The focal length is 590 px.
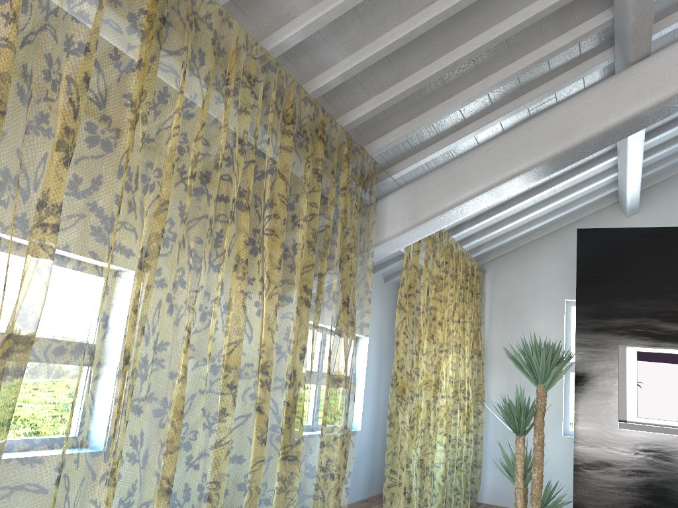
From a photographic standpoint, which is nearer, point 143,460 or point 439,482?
point 143,460

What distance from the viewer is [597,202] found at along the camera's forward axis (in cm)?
647

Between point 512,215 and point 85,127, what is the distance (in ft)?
16.7

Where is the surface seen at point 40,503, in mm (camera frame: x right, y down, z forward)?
(-2984, 2488, 5860)

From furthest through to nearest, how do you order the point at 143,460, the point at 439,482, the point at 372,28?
the point at 439,482 → the point at 143,460 → the point at 372,28

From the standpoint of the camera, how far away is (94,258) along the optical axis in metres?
6.77

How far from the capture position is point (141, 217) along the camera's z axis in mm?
7266

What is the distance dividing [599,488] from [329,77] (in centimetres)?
368

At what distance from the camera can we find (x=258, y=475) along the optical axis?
30.2 feet

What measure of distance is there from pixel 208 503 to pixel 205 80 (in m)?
6.44

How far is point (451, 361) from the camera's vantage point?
54.0ft

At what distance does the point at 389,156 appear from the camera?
416 centimetres

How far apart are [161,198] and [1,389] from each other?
692 cm

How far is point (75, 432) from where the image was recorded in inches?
201

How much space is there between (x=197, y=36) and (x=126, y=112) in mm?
1300

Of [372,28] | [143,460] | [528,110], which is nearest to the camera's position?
[372,28]

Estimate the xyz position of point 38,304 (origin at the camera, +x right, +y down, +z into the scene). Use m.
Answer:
(-7.67, 1.29, 14.99)

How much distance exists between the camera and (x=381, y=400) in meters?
6.34

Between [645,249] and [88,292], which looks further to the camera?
[88,292]

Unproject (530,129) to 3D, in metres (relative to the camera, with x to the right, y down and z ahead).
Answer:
(1.21, -0.79, 3.73)

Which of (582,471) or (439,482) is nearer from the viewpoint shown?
(582,471)

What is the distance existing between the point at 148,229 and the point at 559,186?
4.67 m

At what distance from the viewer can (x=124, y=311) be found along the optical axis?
6.91m
